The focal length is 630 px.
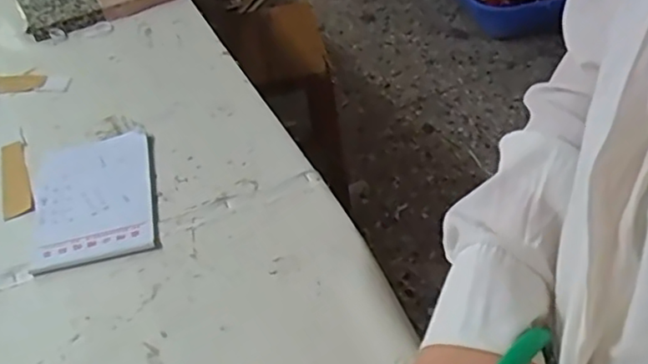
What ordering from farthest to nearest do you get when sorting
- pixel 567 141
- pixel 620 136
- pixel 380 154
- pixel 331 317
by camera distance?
pixel 380 154 → pixel 331 317 → pixel 567 141 → pixel 620 136

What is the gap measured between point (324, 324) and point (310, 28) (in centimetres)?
120.3

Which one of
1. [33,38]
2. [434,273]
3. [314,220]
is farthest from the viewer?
[434,273]

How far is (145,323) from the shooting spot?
0.68 meters

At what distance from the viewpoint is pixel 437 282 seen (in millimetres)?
1583

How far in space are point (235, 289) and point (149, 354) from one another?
0.11 metres

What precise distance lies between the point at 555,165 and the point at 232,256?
465 millimetres

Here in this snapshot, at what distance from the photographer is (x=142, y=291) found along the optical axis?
711mm

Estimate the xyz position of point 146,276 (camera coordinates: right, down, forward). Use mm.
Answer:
(-203, 108, 725)

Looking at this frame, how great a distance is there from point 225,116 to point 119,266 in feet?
0.96

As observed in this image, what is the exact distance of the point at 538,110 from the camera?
0.39 m

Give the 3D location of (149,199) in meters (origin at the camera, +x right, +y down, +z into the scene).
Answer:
(-0.223, 0.023, 0.811)

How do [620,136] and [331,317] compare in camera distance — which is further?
[331,317]

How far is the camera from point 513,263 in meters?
0.33

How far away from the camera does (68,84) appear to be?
1.04 meters

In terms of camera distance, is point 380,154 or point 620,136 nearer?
point 620,136

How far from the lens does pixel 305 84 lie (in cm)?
150.1

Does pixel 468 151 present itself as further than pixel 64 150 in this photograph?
Yes

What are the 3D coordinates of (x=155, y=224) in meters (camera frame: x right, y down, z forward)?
(-0.206, 0.052, 0.775)

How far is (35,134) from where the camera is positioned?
0.94m

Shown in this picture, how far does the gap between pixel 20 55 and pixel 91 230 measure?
1.759 feet

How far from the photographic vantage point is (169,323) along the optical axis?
68.1 centimetres

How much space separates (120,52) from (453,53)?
1.42m
